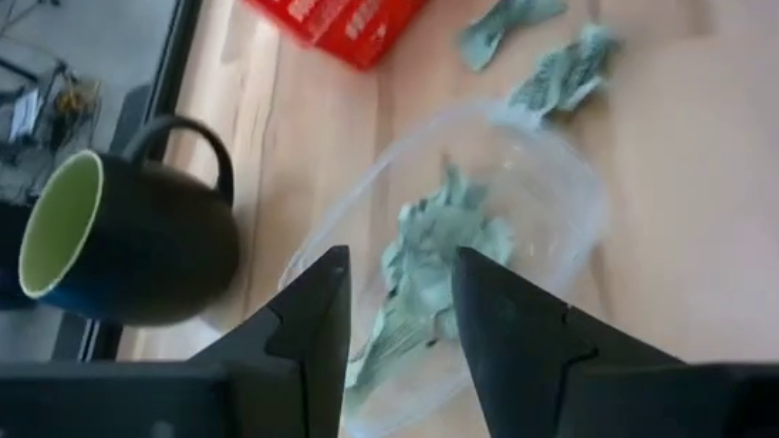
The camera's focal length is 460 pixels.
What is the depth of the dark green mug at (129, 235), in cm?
26.8
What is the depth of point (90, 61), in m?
2.802
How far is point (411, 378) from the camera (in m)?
0.223
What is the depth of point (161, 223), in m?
0.258
